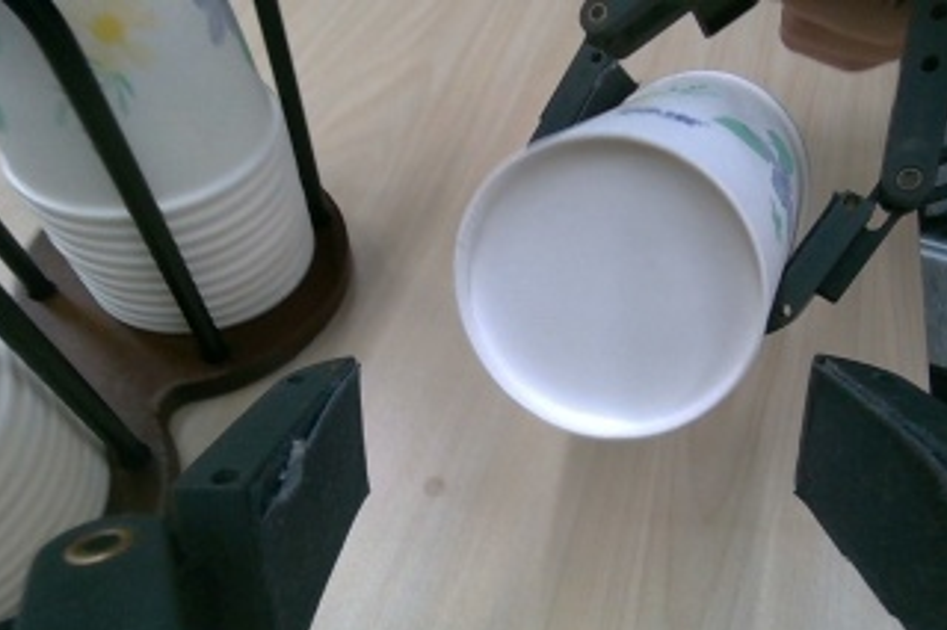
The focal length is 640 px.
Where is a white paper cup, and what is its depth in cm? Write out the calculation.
Pixel: (628, 241)
Endpoints: (577, 126), (717, 399)
Size in the image = √((717 - 577)² + (399 - 126)²) = 307 px
Physical size ≈ 5.1 cm
Distance = focal length × physical size / size in the image = 640 × 5.1 / 307 = 10.6 cm
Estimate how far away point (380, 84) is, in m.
0.305
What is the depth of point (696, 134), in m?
0.108
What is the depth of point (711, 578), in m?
0.184
